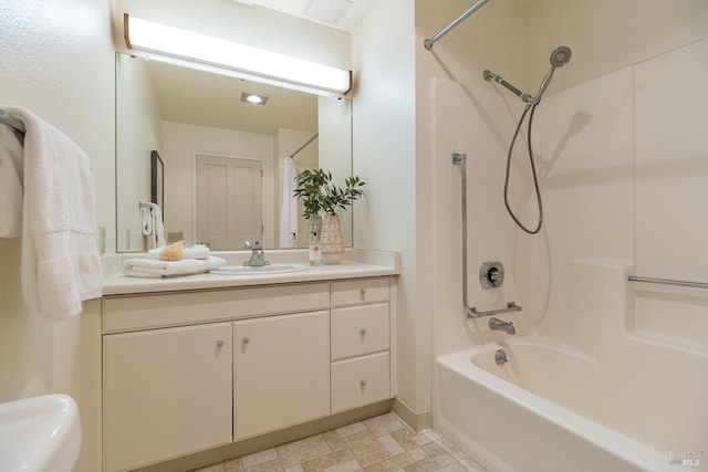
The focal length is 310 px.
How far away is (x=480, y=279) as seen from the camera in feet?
5.56

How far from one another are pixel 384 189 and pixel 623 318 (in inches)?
51.7

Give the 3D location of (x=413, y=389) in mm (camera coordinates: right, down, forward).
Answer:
(297, 773, 1557)

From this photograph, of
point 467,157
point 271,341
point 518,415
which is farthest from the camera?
point 467,157

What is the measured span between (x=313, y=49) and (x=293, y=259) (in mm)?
1382

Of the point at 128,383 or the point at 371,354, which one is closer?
the point at 128,383

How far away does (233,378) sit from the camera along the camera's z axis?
1295 millimetres

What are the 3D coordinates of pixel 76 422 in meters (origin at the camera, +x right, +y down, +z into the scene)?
(-0.52, 0.35, 0.58)

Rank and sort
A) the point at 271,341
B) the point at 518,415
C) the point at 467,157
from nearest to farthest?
1. the point at 518,415
2. the point at 271,341
3. the point at 467,157

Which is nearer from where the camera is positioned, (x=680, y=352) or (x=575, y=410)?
(x=680, y=352)

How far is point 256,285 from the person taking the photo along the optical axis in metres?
1.33

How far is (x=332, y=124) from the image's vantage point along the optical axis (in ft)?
6.98

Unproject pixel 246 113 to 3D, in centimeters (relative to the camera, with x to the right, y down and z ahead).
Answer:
(-65, -74, 186)

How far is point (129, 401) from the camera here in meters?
1.14

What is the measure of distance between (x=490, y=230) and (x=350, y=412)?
1.24 m

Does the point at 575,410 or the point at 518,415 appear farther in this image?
the point at 575,410

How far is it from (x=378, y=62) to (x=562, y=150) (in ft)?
3.84

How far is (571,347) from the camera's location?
1664 millimetres

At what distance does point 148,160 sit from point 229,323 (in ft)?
3.34

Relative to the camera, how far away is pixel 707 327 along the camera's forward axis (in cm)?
126

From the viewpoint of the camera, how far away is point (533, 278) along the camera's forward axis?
6.18 feet

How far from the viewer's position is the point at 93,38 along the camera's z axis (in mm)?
1211

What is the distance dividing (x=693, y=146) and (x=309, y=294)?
1762 millimetres
